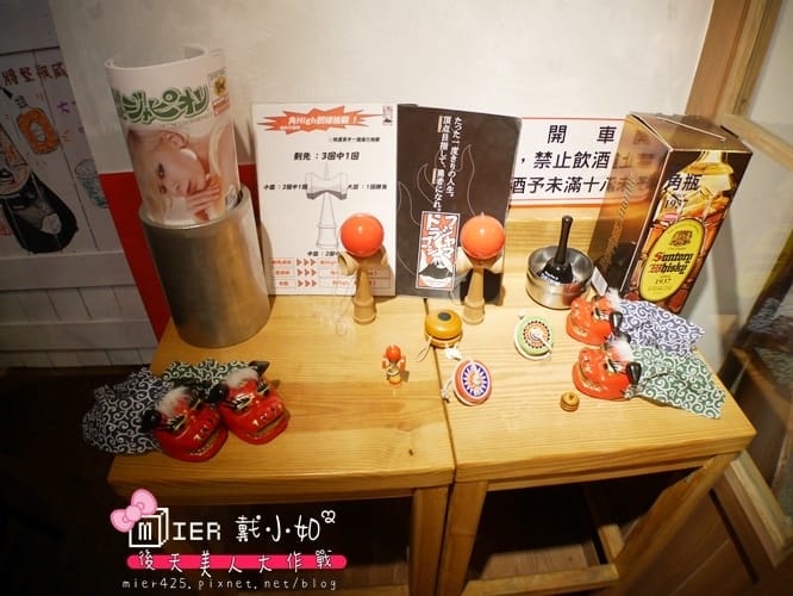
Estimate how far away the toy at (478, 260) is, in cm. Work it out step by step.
Edge pixels: (485, 214), (473, 324)
Real span: about 16.4 cm
Span in the image = sqrt((485 - 473)^2 + (324 - 214)^2) = 111 px
Focal length: about 550 px
Distance from the camera = focal length * real span / span in the image = 550 * 16.4 / 111 = 81.3 cm
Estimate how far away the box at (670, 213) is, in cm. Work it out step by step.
Edge pixels: (695, 115), (637, 299)
Real span: about 29.1 cm
Span in the image = sqrt((695 - 637)^2 + (299 - 115)^2) = 193 px
Distance from the camera = focal length * real span / span in the image = 550 * 29.1 / 193 = 82.9 cm
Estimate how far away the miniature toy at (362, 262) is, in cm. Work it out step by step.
Edge pixels: (362, 213), (362, 324)
Real span: about 16.3 cm
Span in the image = 324 - 213 = 111 px
Distance from the camera = focal length * real span / span in the image = 550 * 16.3 / 111 = 80.8 cm
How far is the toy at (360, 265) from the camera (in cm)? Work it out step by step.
Edge pixels: (362, 213), (362, 324)
Real span: about 16.4 cm
Span in the image = 324 - 213 = 111 px
Distance from the camera = focal length * real span / span in the image = 550 * 16.4 / 111 = 81.3 cm
